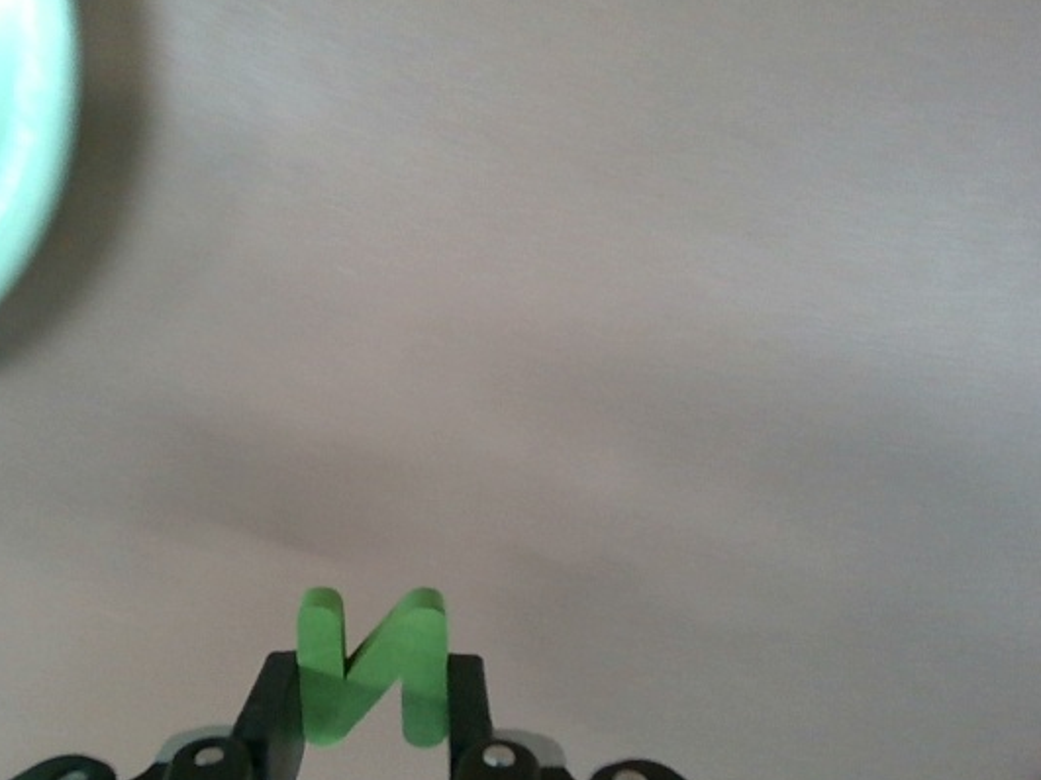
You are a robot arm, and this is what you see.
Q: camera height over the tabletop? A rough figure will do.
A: 22cm
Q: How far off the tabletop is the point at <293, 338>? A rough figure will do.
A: 0cm
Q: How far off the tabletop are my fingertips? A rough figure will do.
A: 8cm
